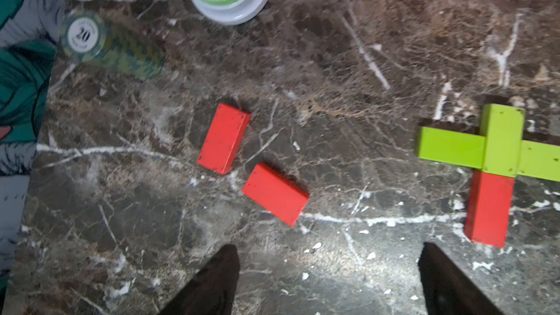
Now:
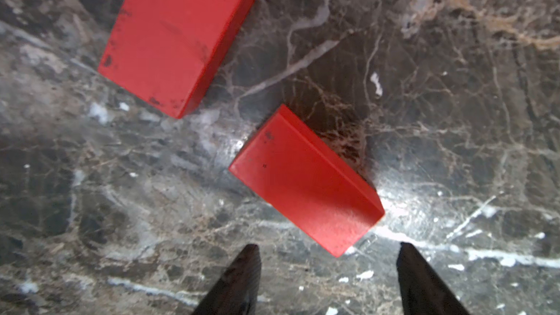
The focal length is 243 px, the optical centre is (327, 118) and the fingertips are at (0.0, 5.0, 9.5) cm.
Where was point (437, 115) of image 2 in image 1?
[324, 153]
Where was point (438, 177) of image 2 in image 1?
[335, 181]
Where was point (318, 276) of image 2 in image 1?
[293, 250]
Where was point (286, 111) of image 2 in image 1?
[263, 164]
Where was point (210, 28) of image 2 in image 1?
[232, 139]
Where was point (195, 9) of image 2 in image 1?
[226, 135]
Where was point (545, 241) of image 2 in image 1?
[405, 206]
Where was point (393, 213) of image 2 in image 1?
[320, 205]
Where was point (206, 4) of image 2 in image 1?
[230, 132]
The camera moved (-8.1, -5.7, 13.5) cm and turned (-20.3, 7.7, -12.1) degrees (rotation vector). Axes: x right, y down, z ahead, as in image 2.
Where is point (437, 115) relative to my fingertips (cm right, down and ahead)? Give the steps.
In image 1: (324, 153)
Lens distortion: small
Without the rotation = (324, 153) rotated by (20.3, -7.7, 12.1) degrees = (293, 61)
Parallax in x = 293 - 437 = -144 px
Pixels from centre = 293 - 327 = -34 px
Depth = (focal length · move right - pixels from centre · move ahead) / parallax = (243 · (-8.1) - (-34) · 13.5) / (-144) = (-1968.3 - (-459)) / (-144) = -1509.3 / (-144) = 10.5 cm
Right of the camera = (x - centre x) · depth / focal length = (437 - 327) · 10.5 / 243 = 4.8 cm
Down from the camera = (y - centre y) · depth / focal length = (115 - 118) · 10.5 / 243 = -0.1 cm
From the fingertips = (right, down, depth) - fingertips = (4.8, -0.1, 10.5) - (0.0, 5.0, 9.5) = (4.8, -5.1, 1.0) cm
Would closing now pinch that exact spot? no
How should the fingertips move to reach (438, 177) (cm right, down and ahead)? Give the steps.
In image 1: (335, 181)
Lens distortion: small
Without the rotation = (335, 181) rotated by (20.3, -7.7, 12.1) degrees = (298, 91)
Parallax in x = 298 - 438 = -140 px
Pixels from centre = 298 - 327 = -29 px
Depth = (focal length · move right - pixels from centre · move ahead) / parallax = (243 · (-8.1) - (-29) · 13.5) / (-140) = (-1968.3 - (-391.5)) / (-140) = -1576.8 / (-140) = 11.3 cm
Right of the camera ≈ 5.1 cm
Down from the camera ≈ 2.5 cm
From the fingertips = (right, down, depth) - fingertips = (5.1, 2.5, 11.3) - (0.0, 5.0, 9.5) = (5.1, -2.5, 1.8) cm
Would closing now pinch that exact spot? no
